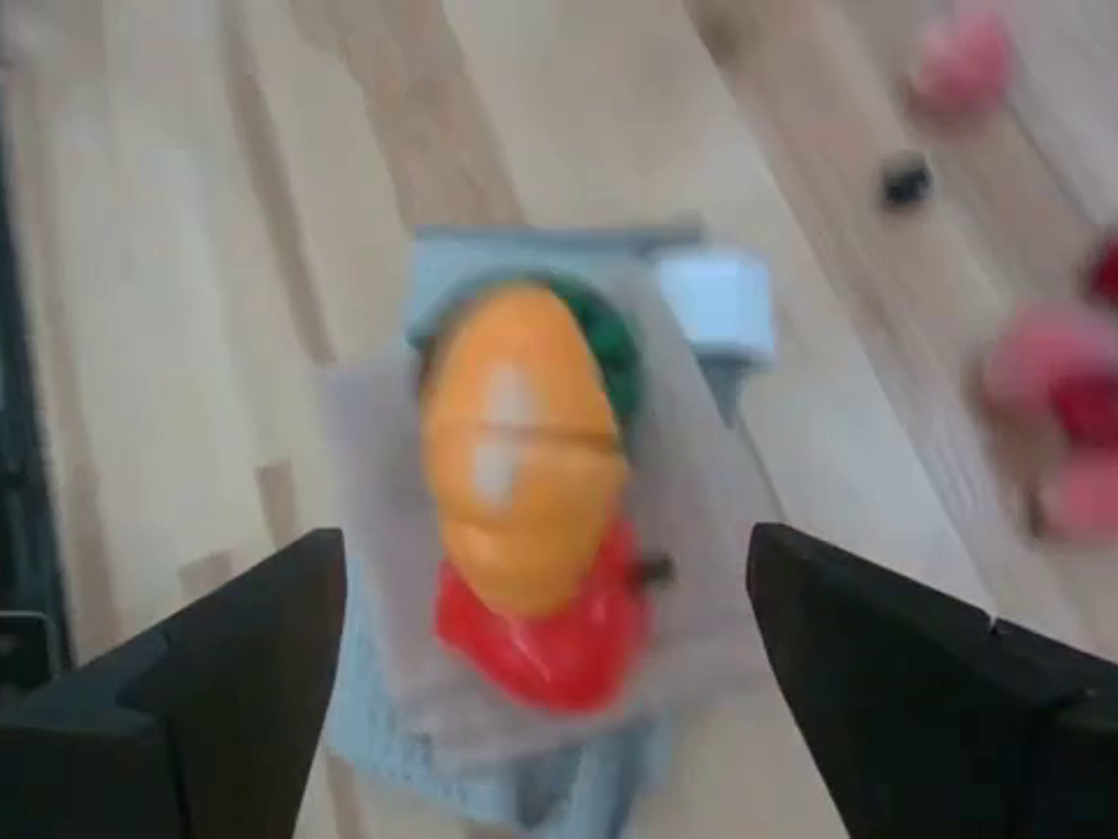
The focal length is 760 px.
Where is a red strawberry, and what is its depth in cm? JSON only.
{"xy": [1114, 406], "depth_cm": 19.8}
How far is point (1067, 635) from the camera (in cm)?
21.4
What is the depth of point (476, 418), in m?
0.16
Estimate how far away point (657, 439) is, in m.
0.23
